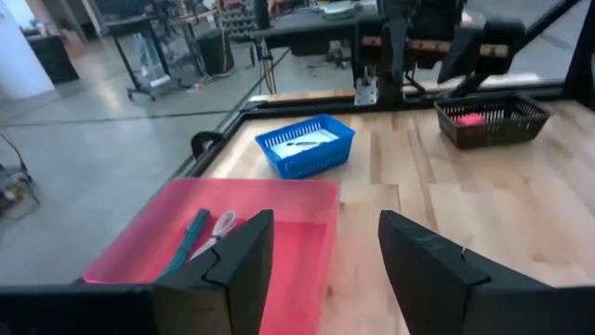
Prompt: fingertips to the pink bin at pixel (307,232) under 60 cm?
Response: yes

